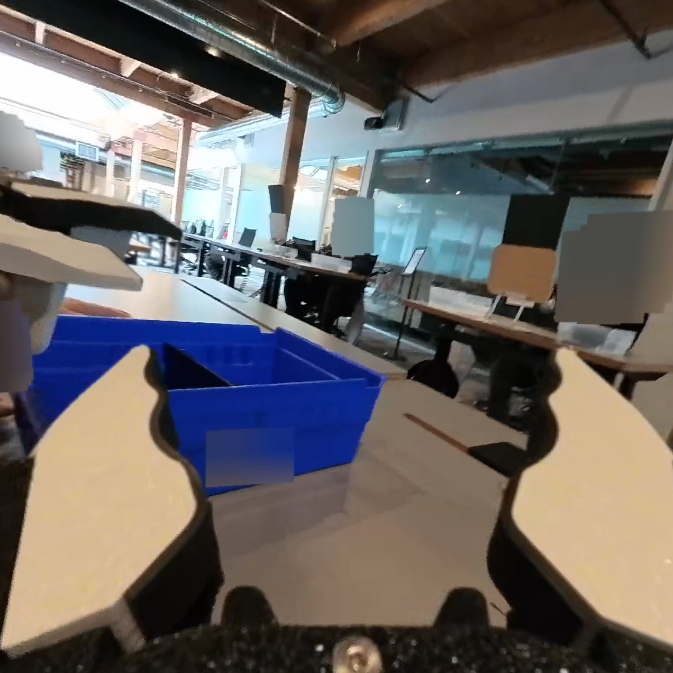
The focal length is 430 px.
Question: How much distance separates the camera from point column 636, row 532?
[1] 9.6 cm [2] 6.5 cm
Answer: [2]

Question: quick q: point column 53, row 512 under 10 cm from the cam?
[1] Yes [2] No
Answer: [1]

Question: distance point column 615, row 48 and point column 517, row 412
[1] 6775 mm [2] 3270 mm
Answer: [2]

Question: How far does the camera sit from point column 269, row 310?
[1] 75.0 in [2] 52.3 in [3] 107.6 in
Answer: [2]

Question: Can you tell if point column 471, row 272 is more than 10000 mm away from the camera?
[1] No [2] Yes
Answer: [1]

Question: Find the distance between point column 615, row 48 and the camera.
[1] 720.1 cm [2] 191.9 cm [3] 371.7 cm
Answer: [3]

